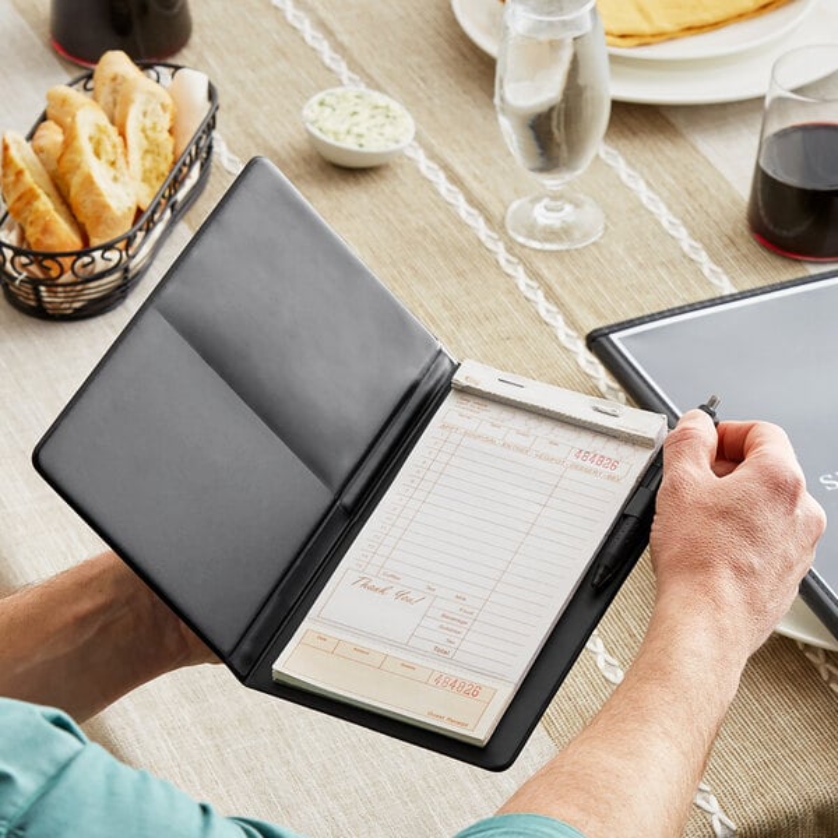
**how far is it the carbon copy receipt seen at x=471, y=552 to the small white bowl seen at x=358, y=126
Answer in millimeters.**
~486 mm

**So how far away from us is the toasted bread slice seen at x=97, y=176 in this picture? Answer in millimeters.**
~1264 mm

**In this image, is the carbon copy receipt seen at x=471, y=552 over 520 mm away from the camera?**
yes

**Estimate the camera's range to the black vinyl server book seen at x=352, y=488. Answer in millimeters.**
~1034 mm

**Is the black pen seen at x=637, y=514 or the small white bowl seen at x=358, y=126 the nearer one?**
the black pen

